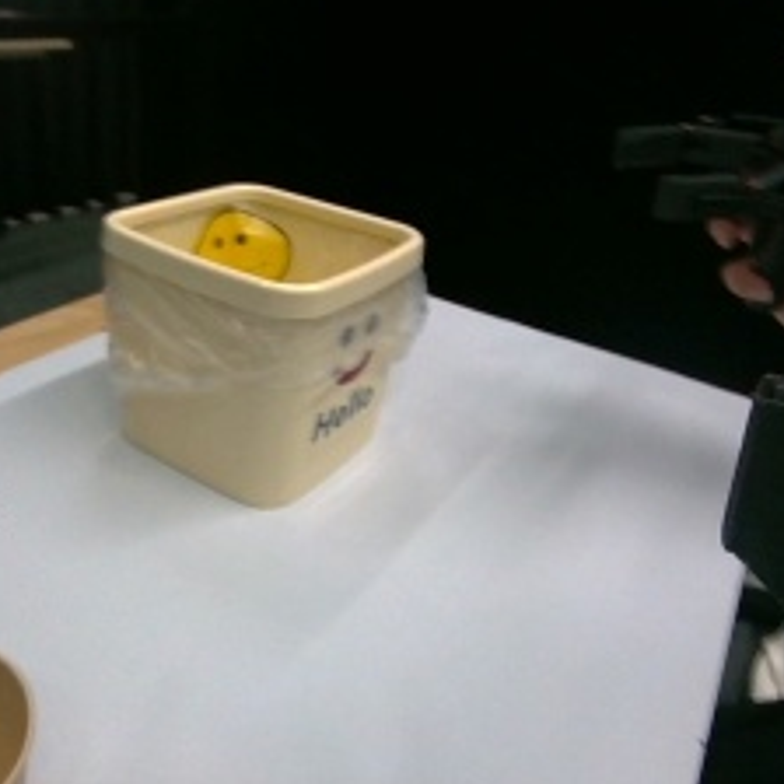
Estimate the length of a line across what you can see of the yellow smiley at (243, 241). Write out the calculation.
True size ~ 6.3 cm
Opposite edges: (206, 229), (289, 256)
Size in pixels = sqrt((289 - 206)**2 + (256 - 229)**2) = 87 px
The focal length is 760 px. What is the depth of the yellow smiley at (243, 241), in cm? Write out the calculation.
Depth = focal length * true size / size in pixels = 760 * 6.3 / 87 = 55.0 cm
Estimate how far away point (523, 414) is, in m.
0.598
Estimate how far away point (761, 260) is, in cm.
45.5
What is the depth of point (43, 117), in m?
2.800
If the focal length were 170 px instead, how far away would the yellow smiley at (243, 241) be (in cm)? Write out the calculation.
Depth = focal length * true size / size in pixels = 170 * 6.3 / 87 = 12.3 cm
